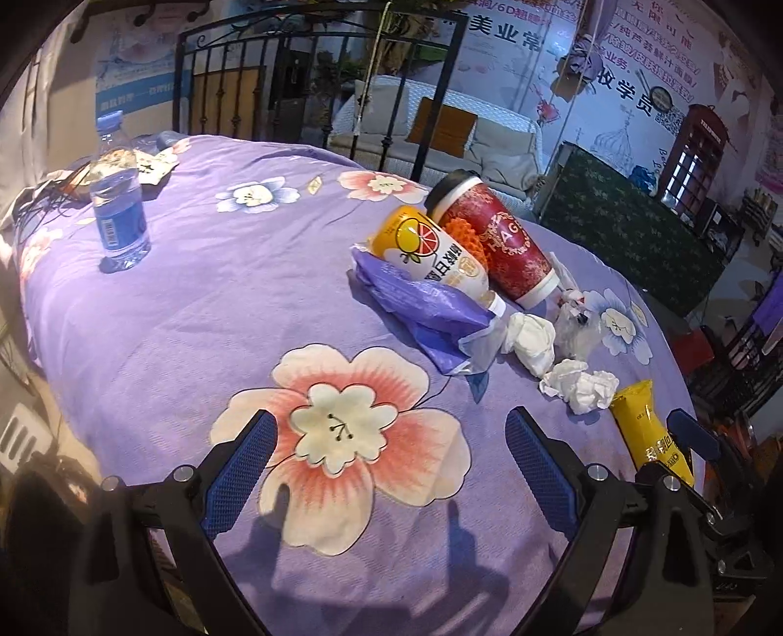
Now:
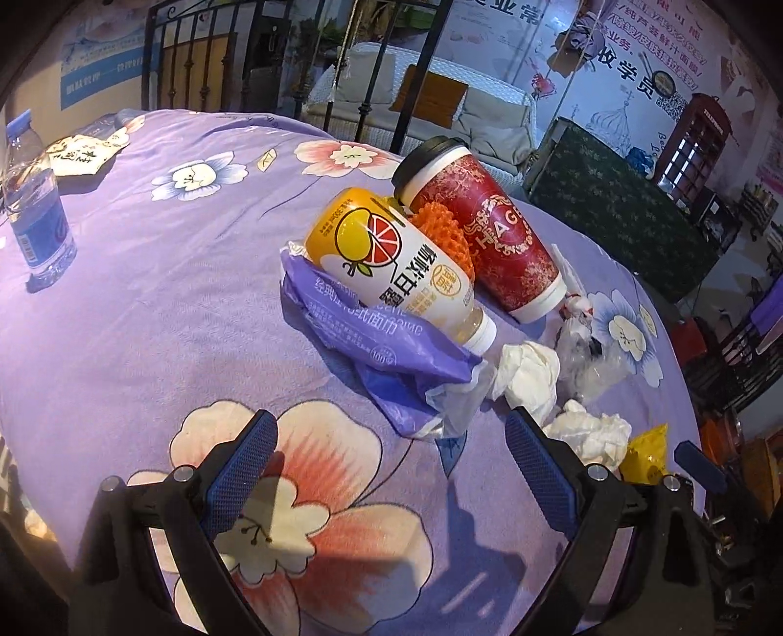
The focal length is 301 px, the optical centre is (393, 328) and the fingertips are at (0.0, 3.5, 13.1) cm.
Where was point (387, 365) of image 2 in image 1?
[433, 317]
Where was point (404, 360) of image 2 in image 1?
[445, 313]
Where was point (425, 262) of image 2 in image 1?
[454, 254]
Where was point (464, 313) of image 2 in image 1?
[482, 289]
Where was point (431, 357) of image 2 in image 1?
[463, 311]
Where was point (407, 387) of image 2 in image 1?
[444, 341]
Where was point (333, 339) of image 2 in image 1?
[394, 304]
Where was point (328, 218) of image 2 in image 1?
[390, 224]
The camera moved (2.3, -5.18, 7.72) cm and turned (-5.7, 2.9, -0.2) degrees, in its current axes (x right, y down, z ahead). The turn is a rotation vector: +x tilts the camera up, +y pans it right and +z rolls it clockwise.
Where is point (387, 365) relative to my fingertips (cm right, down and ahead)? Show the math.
In image 1: (433, 317)
Lens distortion: small
Without the rotation = (433, 317) rotated by (5.7, -2.9, 0.2) degrees = (418, 287)
Parallax in y = 287 - 365 = -78 px
Pixels from centre = 287 - 328 = -41 px
Depth = (focal length * move down - pixels from centre * move ahead) / parallax = (301 * (-5.18) - (-41) * 7.72) / (-78) = (-1559.18 - (-316.52)) / (-78) = -1242.66 / (-78) = 15.9 cm
Right of the camera = (x - centre x) * depth / focal length = (387 - 393) * 15.9 / 301 = -0.3 cm
Down from the camera = (y - centre y) * depth / focal length = (365 - 328) * 15.9 / 301 = 2.0 cm
Offset = (right, down, depth) - fingertips = (-0.3, 2.0, 15.9) - (0.0, 3.5, 13.1) = (-0.3, -1.5, 2.8) cm
Is that point where the fingertips would close? no
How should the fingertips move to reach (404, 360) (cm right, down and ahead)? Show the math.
In image 1: (445, 313)
Lens distortion: small
Without the rotation = (445, 313) rotated by (5.7, -2.9, 0.2) degrees = (430, 283)
Parallax in y = 283 - 360 = -77 px
Pixels from centre = 283 - 328 = -45 px
Depth = (focal length * move down - pixels from centre * move ahead) / parallax = (301 * (-5.18) - (-45) * 7.72) / (-77) = (-1559.18 - (-347.4)) / (-77) = -1211.78 / (-77) = 15.7 cm
Right of the camera = (x - centre x) * depth / focal length = (404 - 393) * 15.7 / 301 = 0.6 cm
Down from the camera = (y - centre y) * depth / focal length = (360 - 328) * 15.7 / 301 = 1.7 cm
Offset = (right, down, depth) - fingertips = (0.6, 1.7, 15.7) - (0.0, 3.5, 13.1) = (0.6, -1.8, 2.6) cm
Is that point where the fingertips would close? no
